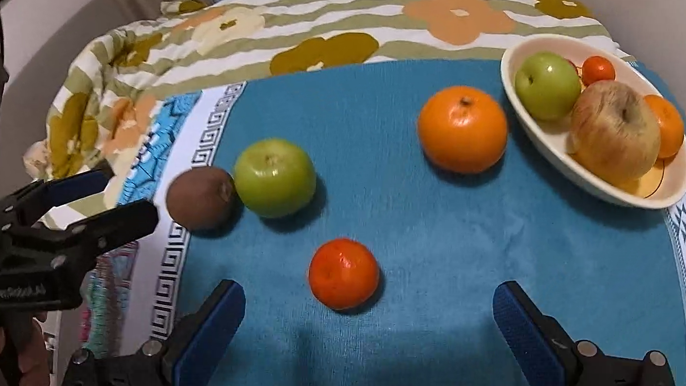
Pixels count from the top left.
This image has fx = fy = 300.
Operator: If the kiwi at <199, 198> were nudged slightly rightward in the image, would it get farther sideways from the tangerine at <344, 274>?
Robot: No
Operator: From the camera's view, is the claim 'the tangerine at <344, 274> is not right of the kiwi at <199, 198>' mistaken?
Robot: Yes
